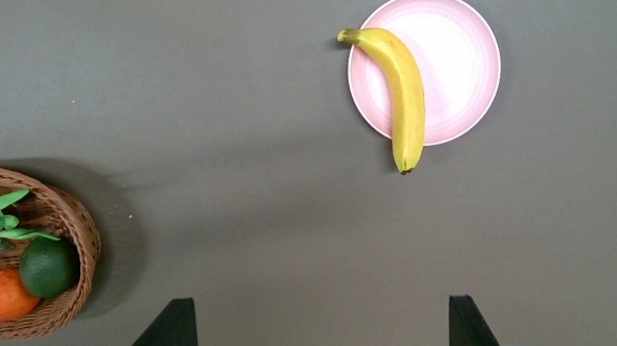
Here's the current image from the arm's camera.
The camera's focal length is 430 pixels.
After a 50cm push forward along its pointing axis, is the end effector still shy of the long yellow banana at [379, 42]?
no
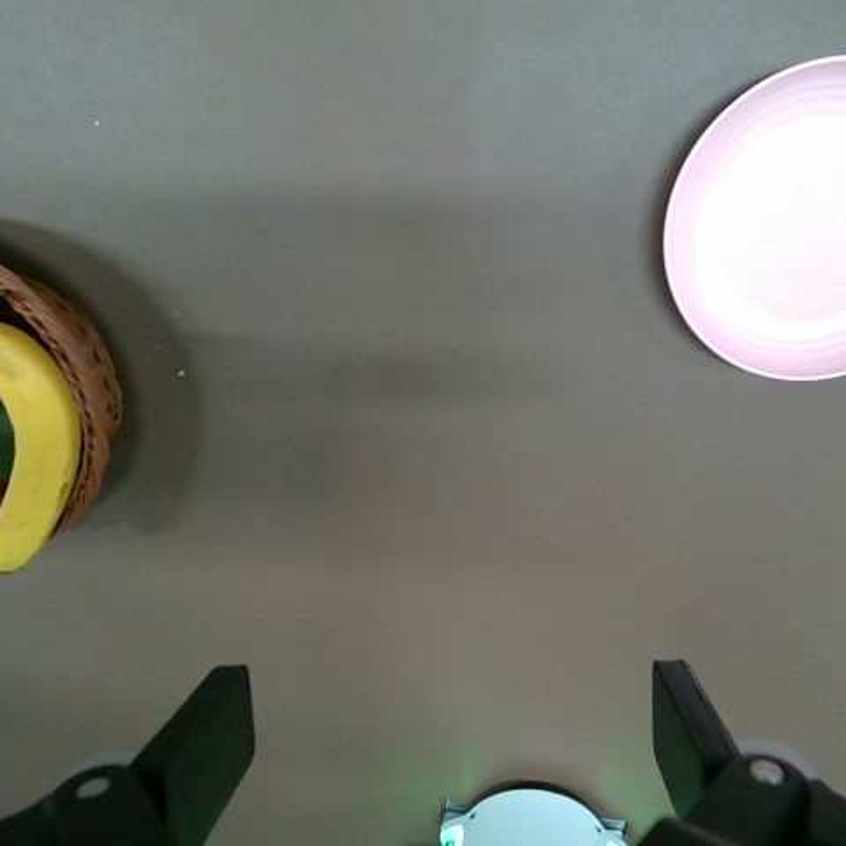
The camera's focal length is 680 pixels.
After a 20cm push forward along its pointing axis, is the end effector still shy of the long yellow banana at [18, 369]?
yes
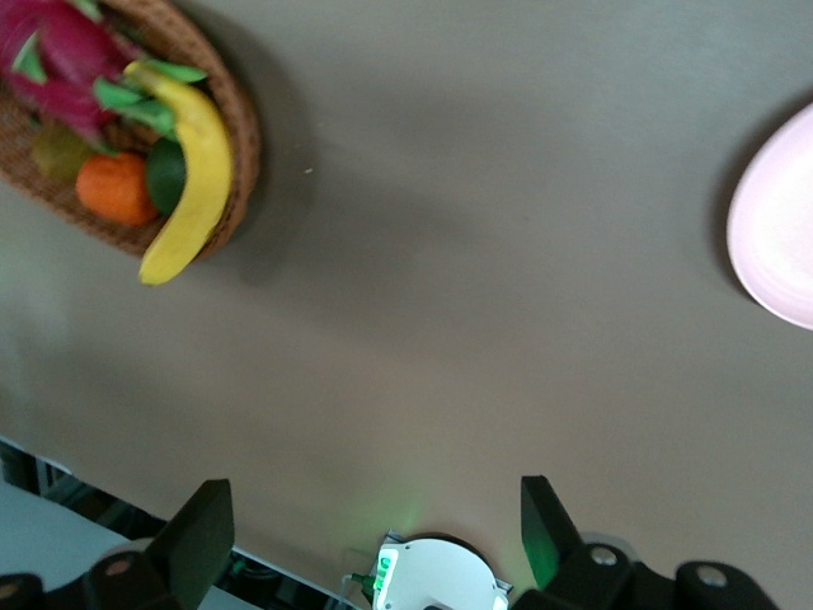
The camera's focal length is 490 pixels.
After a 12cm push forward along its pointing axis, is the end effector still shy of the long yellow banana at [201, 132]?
yes
